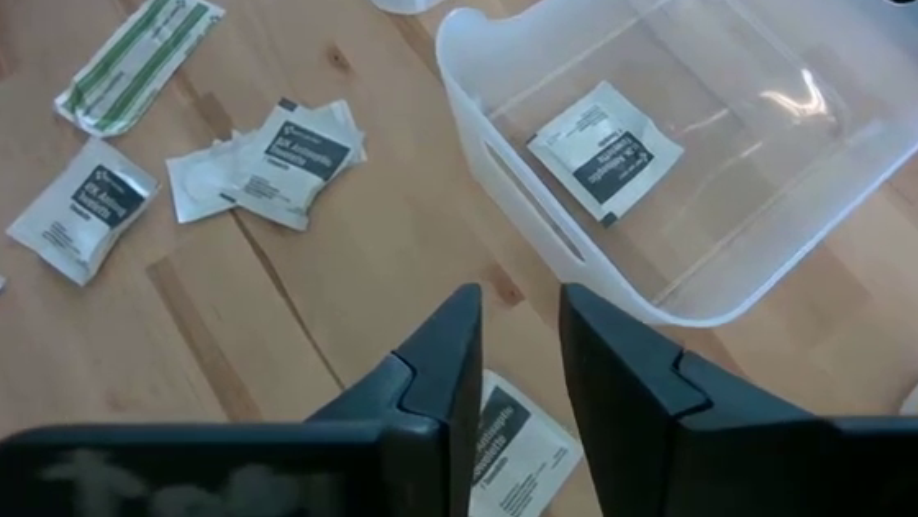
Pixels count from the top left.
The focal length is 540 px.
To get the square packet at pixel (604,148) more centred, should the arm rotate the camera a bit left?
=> no
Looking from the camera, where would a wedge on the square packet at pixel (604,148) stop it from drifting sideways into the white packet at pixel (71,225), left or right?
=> left
